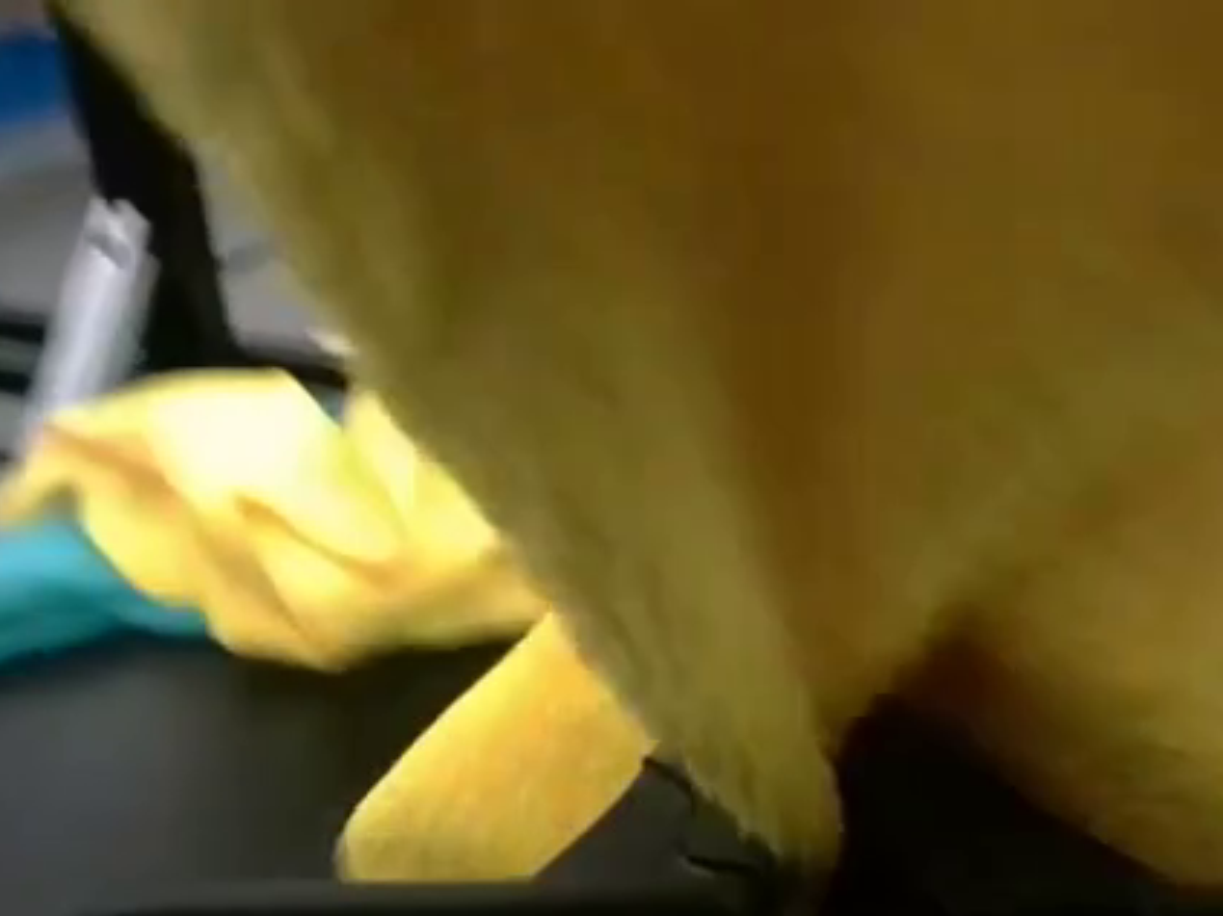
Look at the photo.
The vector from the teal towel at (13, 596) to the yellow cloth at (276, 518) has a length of 11.1 cm.
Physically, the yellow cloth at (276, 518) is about 18.2 cm in length.
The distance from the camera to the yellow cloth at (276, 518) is 28.5 cm.
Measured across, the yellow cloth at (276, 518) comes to 8.1 cm.
